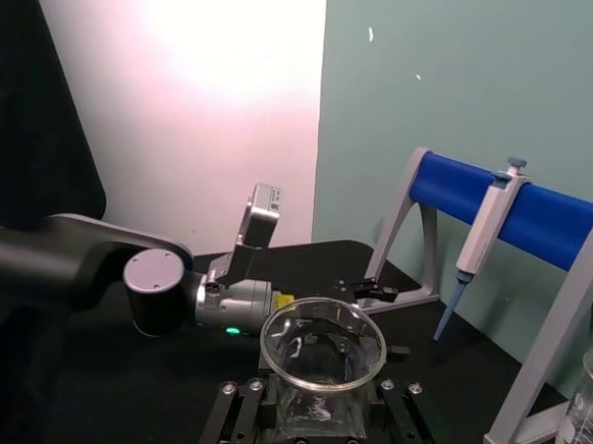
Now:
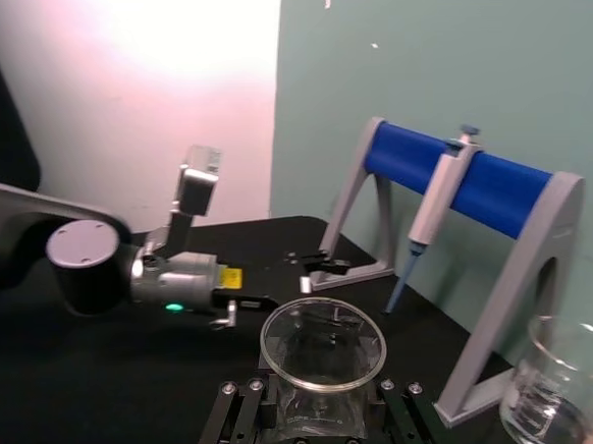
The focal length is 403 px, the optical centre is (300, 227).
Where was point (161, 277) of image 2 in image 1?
[222, 303]
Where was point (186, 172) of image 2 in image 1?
[252, 210]
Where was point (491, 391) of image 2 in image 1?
[545, 424]
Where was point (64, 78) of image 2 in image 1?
[127, 113]
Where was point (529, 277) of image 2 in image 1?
[582, 309]
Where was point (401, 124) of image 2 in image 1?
[447, 155]
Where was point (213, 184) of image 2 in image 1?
[276, 221]
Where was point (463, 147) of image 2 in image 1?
[510, 179]
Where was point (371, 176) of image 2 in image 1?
[416, 205]
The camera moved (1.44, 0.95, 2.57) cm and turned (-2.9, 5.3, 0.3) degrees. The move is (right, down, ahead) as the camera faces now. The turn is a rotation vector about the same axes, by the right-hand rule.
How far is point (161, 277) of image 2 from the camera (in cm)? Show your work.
In image 1: (222, 303)
Lens distortion: small
Without the rotation = (222, 303) rotated by (2.9, -5.3, -0.3) degrees = (184, 284)
Shift in x = 184 - 161 = 23 px
Pixels from centre = 184 - 300 = -116 px
Depth = (focal length * move right - pixels from centre * move ahead) / shift = (403 * 1.44 - (-116) * 2.57) / 23 = (580.32 - (-298.12)) / 23 = 878.44 / 23 = 38.2 cm
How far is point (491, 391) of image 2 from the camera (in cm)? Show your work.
In image 1: (545, 424)
Lens distortion: small
Without the rotation = (545, 424) rotated by (2.9, -5.3, -0.3) degrees = (493, 389)
Shift in x = 493 - 491 = 2 px, too small to triangulate
Depth ~ 45.8 cm
